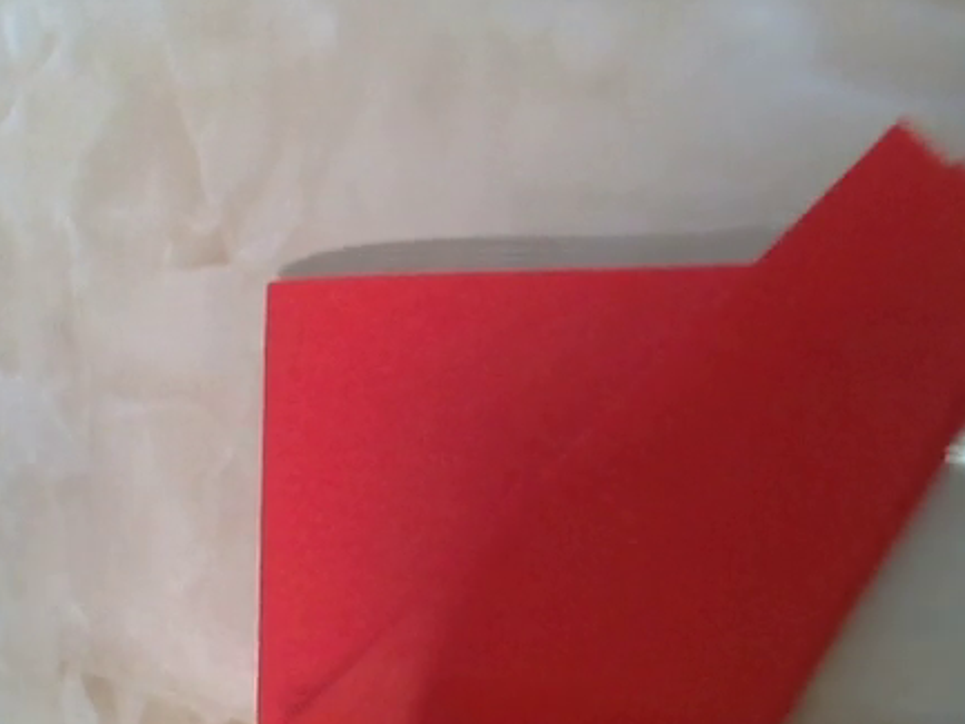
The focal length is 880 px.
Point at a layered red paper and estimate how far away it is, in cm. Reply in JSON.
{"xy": [585, 509], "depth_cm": 8.6}
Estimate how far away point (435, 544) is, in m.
0.098
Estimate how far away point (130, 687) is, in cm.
14.1
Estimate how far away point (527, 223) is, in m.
0.091
